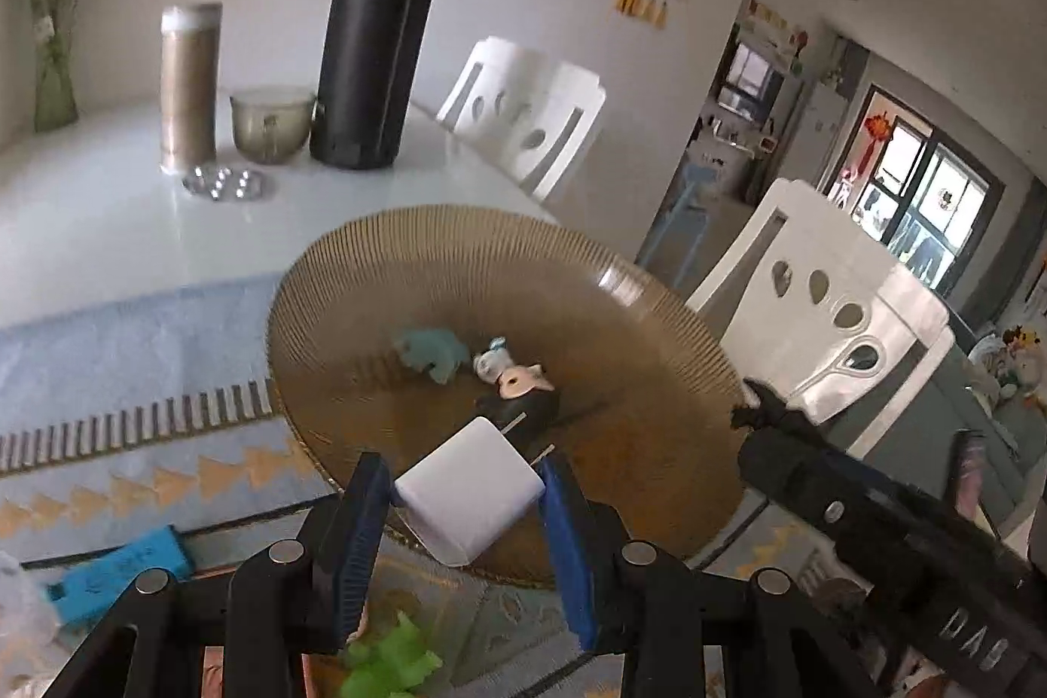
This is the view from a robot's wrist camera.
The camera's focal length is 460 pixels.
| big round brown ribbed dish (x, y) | [616, 295] |
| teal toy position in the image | [428, 352] |
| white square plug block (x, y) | [465, 498] |
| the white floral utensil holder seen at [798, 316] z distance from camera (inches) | not visible |
